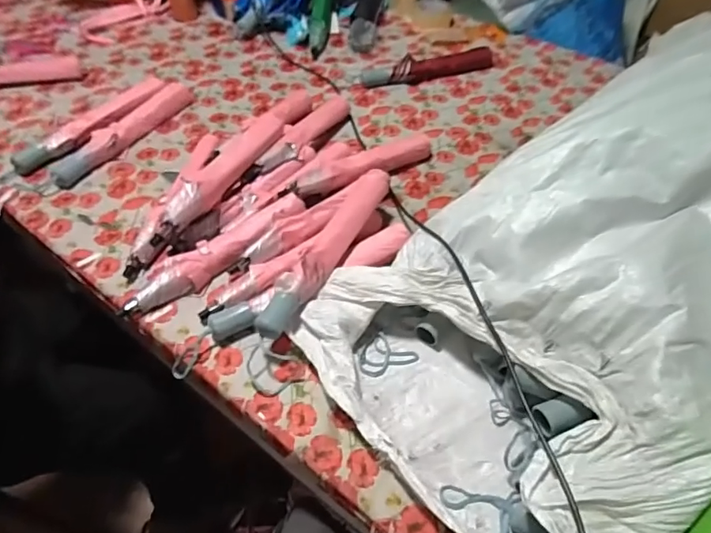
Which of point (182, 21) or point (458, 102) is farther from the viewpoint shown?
point (182, 21)

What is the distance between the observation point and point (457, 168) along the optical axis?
0.953 meters

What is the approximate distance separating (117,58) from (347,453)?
41.99 inches

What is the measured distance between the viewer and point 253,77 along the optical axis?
1.132m

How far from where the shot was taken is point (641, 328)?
0.536 m

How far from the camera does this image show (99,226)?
0.811 m

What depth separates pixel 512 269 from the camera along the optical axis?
26.22 inches

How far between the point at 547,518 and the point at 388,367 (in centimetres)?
26.9

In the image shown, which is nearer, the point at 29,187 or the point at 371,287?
the point at 371,287

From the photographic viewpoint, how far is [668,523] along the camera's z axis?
1.506 feet

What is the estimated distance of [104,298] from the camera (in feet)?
2.398

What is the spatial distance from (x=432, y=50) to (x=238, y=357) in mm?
939

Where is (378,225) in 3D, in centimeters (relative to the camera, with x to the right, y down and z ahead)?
(3.8, -6.8, 80.9)

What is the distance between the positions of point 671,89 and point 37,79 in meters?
1.200

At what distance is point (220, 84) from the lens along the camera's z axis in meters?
1.107

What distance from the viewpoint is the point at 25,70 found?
105.4 cm

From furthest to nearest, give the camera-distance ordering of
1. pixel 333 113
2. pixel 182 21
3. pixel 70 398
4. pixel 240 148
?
pixel 182 21 > pixel 333 113 > pixel 240 148 > pixel 70 398

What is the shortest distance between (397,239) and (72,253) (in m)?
0.513

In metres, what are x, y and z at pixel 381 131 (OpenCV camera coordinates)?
(0.054, -0.282, 1.025)

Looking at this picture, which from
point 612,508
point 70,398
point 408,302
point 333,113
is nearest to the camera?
point 612,508

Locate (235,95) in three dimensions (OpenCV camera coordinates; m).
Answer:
(-0.266, -0.378, 1.083)

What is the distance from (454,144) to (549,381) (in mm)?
583

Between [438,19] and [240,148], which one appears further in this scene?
[438,19]
